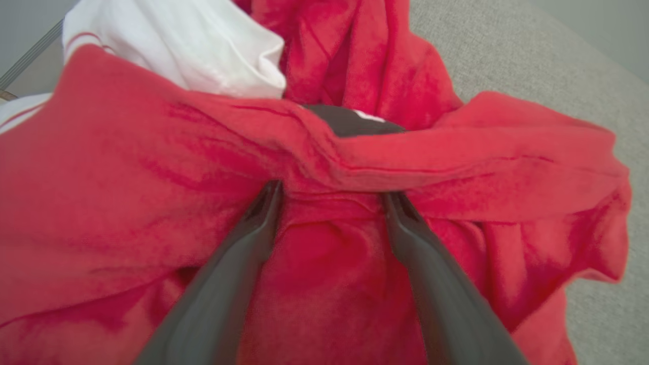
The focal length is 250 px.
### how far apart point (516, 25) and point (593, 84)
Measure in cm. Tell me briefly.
Point (516, 25) and point (593, 84) are 6.9 cm apart.

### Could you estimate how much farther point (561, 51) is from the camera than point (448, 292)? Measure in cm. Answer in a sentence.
The depth gap between point (448, 292) and the farther point (561, 51) is 10.7 cm.

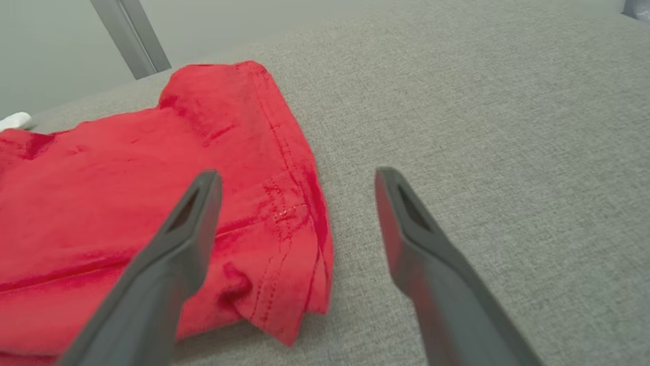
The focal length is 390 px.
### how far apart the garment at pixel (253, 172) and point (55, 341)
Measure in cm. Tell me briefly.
The garment at pixel (253, 172) and point (55, 341) are 11.9 cm apart.

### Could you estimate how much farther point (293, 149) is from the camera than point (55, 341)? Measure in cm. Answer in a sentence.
The depth gap between point (55, 341) and the farther point (293, 149) is 7.1 cm.

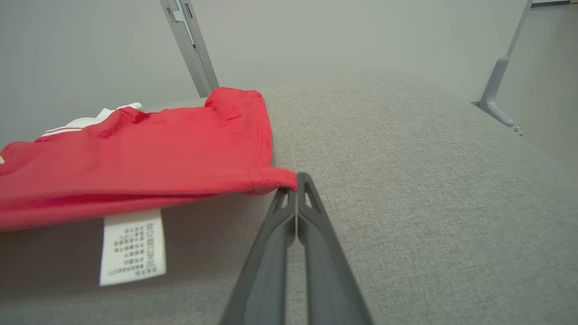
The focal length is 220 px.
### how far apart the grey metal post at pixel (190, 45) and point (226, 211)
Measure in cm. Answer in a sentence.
The grey metal post at pixel (190, 45) and point (226, 211) are 61.6 cm apart.

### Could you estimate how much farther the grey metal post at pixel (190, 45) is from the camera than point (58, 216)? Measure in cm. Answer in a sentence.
The depth gap between point (58, 216) and the farther grey metal post at pixel (190, 45) is 50.4 cm.

